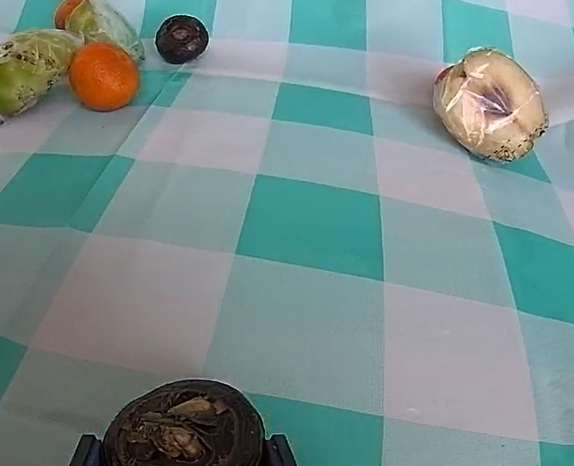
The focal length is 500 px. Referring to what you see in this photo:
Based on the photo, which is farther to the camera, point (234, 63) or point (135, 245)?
point (234, 63)

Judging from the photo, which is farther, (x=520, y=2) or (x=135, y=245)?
(x=520, y=2)

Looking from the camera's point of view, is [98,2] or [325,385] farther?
[98,2]

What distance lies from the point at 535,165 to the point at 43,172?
280 millimetres

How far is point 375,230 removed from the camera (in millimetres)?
207

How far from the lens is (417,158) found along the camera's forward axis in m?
0.259

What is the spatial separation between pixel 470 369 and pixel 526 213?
117mm

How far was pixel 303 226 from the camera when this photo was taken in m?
0.202

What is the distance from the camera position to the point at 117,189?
208mm

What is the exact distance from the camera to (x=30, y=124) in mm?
253

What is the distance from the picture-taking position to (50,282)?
16.2cm

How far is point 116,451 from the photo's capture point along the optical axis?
98 mm

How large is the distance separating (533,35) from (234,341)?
0.340 metres

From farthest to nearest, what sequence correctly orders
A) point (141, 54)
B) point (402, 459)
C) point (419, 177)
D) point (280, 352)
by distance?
point (141, 54) → point (419, 177) → point (280, 352) → point (402, 459)

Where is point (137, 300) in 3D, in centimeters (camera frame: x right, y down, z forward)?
(-5.0, 2.2, 16.1)

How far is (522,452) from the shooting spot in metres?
0.135

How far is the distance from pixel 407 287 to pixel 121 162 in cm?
14.0

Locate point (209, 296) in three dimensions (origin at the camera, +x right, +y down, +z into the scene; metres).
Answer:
(-0.026, 0.022, 0.167)

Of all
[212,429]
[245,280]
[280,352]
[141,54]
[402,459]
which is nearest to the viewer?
[212,429]

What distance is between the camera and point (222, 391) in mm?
114

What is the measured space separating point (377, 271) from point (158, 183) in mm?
102

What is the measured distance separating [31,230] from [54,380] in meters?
0.077

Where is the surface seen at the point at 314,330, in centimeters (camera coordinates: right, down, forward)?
(0.9, 3.2, 16.1)
